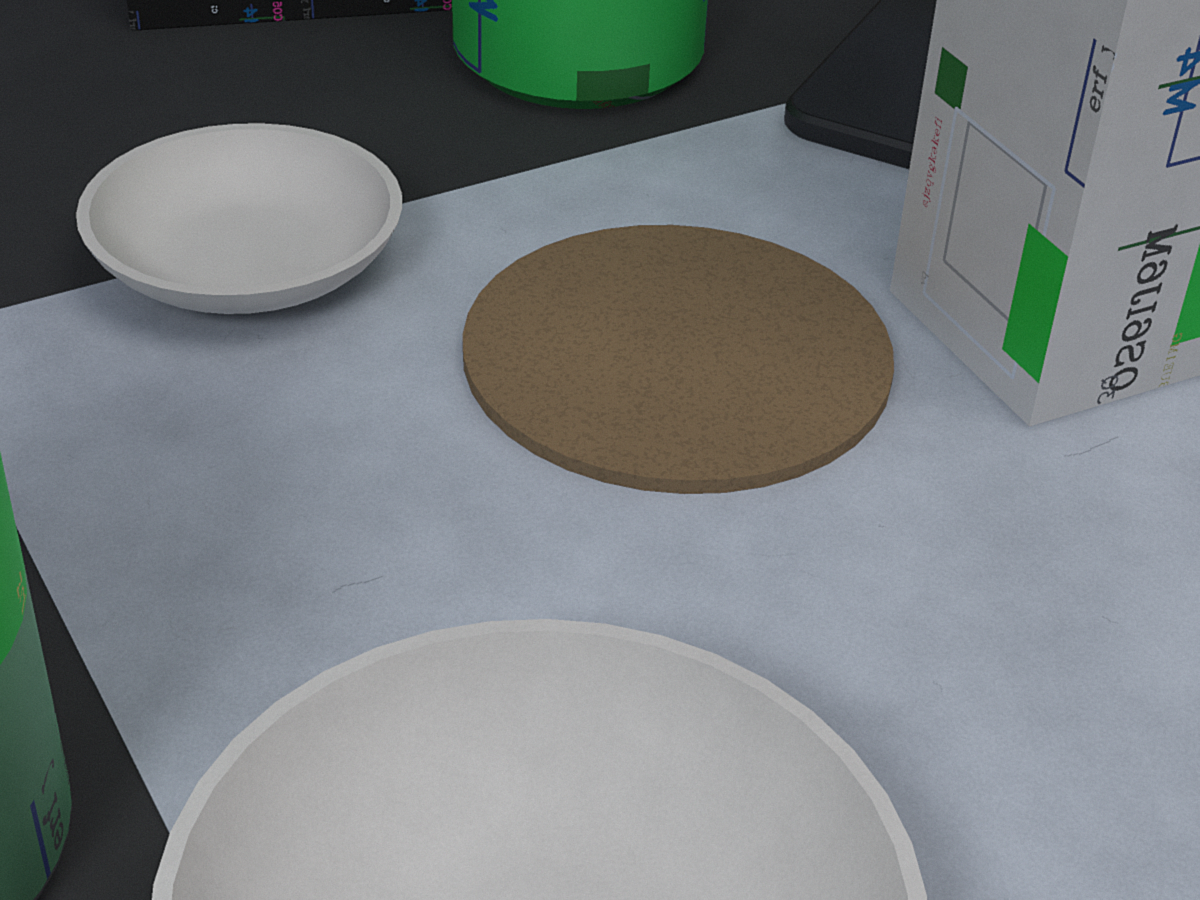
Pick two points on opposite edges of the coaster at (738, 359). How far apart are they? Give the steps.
Real size ≈ 10.3 cm
Endpoints: (463, 359), (893, 359)
Size in pixels = 893 − 463 = 430 px
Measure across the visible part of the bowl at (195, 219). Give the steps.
Real size ≈ 7.8 cm
Endpoints: (77, 219), (398, 219)
Size in pixels = 398 − 77 = 321 px
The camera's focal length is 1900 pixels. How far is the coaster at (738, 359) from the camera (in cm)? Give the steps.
Depth = focal length × real size ÷ size in pixels = 1900 × 10.3 ÷ 430 = 45.5 cm
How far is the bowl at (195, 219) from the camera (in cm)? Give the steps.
Depth = focal length × real size ÷ size in pixels = 1900 × 7.8 ÷ 321 = 46.2 cm
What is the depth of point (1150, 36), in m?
0.383
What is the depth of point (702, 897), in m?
0.328
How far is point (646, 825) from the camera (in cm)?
33.8
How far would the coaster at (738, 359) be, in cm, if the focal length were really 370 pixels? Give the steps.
Depth = focal length × real size ÷ size in pixels = 370 × 10.3 ÷ 430 = 8.9 cm
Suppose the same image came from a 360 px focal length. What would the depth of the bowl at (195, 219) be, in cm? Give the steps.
Depth = focal length × real size ÷ size in pixels = 360 × 7.8 ÷ 321 = 8.7 cm
